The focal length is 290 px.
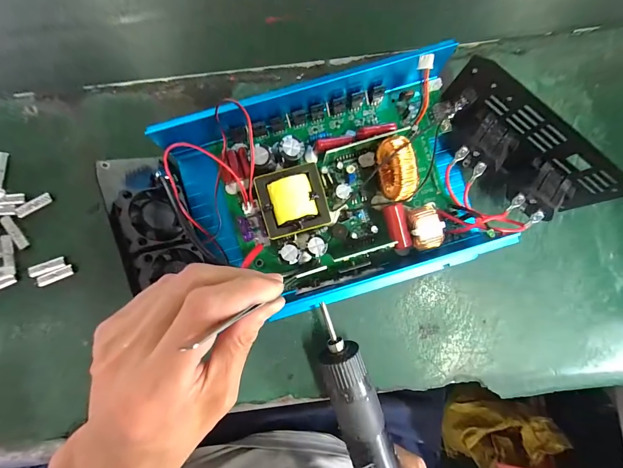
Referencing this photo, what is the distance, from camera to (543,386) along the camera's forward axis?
0.246m

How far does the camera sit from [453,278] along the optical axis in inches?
9.69

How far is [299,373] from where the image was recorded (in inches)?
9.60

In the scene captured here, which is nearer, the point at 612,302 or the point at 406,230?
the point at 406,230

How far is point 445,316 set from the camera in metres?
0.247

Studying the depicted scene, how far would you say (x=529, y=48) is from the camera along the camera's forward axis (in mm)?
247

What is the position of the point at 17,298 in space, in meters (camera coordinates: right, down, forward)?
(-0.243, 0.053, 0.242)

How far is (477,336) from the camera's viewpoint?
24.6cm

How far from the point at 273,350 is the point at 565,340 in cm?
24.2

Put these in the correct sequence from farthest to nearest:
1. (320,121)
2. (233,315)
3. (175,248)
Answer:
(320,121) > (175,248) > (233,315)

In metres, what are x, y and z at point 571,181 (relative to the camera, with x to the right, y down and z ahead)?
(0.190, -0.039, 0.215)

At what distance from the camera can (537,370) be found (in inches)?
9.64

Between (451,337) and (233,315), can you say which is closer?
(233,315)

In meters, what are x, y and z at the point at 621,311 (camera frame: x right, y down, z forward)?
(0.251, 0.063, 0.237)

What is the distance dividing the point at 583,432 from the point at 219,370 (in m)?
1.055

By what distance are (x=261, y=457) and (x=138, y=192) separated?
0.322 meters

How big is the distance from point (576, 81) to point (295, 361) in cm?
33.3

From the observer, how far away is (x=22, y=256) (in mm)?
241

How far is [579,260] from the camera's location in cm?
24.5

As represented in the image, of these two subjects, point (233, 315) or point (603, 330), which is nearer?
point (233, 315)

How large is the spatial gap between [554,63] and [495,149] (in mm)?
110

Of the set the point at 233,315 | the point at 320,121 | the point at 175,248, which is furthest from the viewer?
the point at 320,121

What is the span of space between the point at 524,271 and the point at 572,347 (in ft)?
0.238
